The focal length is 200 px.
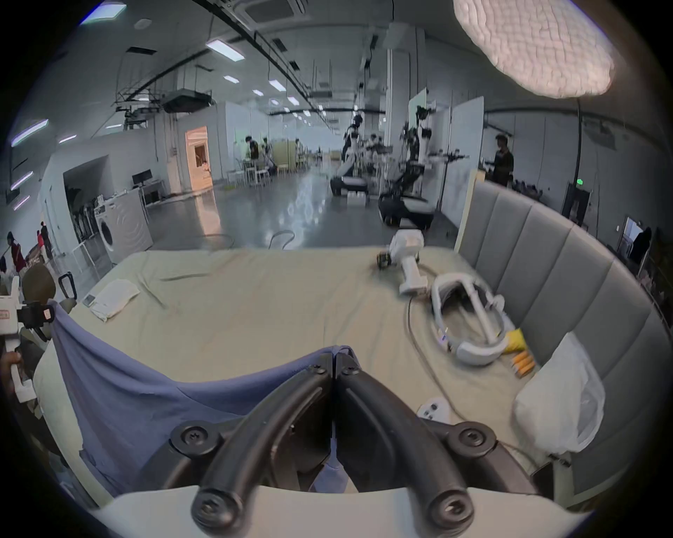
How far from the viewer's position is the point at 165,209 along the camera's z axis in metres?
3.730

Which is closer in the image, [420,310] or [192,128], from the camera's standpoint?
[420,310]

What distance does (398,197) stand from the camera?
7.153ft

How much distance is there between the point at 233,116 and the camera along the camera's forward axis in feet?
14.942

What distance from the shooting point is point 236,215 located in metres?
2.769

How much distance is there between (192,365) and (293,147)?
6453 millimetres

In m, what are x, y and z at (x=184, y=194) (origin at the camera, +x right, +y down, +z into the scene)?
(-4.914, -2.437, 4.923)

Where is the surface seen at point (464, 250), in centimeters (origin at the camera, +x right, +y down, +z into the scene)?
(56.5, -8.1, 75.8)

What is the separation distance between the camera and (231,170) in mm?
5290

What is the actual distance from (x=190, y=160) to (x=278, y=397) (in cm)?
779.2

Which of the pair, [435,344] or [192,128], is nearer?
[435,344]

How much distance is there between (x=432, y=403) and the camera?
0.286 m

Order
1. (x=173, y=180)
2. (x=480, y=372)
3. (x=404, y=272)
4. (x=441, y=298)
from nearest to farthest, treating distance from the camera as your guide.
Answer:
1. (x=480, y=372)
2. (x=441, y=298)
3. (x=404, y=272)
4. (x=173, y=180)

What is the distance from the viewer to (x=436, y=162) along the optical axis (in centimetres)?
184.6

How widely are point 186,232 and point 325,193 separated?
261.8cm

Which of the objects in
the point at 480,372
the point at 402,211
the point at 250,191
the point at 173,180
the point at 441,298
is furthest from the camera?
the point at 173,180

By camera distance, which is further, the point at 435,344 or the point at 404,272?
the point at 404,272

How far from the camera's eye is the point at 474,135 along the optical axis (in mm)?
1564

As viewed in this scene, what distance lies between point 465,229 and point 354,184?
9.572 feet

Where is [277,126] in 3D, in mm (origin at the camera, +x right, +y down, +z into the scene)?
(-1938, -4640, 5219)

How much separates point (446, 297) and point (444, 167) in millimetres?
3013

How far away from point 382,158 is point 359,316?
12.020 feet

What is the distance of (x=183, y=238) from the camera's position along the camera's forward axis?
2.156m
